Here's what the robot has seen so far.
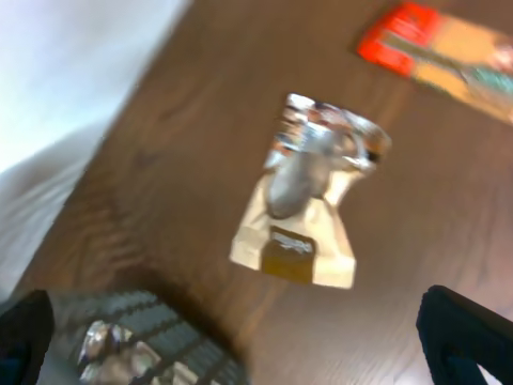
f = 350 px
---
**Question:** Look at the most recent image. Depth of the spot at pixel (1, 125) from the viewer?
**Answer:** about 38 cm

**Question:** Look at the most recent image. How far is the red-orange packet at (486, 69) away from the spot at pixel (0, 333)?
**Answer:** about 47 cm

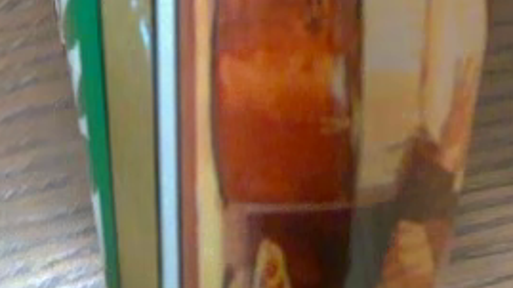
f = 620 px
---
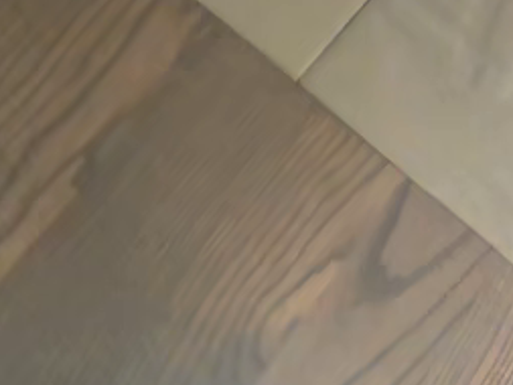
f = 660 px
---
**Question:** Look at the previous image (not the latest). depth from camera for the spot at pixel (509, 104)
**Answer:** about 11 cm

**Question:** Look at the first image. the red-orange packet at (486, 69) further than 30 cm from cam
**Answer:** yes

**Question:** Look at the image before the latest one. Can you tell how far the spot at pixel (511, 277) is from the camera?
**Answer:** about 12 cm

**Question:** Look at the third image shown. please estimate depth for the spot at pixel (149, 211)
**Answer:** about 47 cm

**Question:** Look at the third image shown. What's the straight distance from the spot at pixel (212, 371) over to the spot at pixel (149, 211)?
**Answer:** about 12 cm

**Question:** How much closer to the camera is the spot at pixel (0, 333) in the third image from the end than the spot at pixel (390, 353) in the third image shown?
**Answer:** 43 cm

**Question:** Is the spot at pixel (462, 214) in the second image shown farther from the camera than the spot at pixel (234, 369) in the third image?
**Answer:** no

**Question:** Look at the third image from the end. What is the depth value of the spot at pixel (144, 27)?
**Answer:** about 49 cm

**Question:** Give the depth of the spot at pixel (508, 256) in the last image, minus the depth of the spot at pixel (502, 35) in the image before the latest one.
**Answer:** 43 cm

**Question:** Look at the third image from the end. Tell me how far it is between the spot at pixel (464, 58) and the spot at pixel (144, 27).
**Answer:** about 42 cm

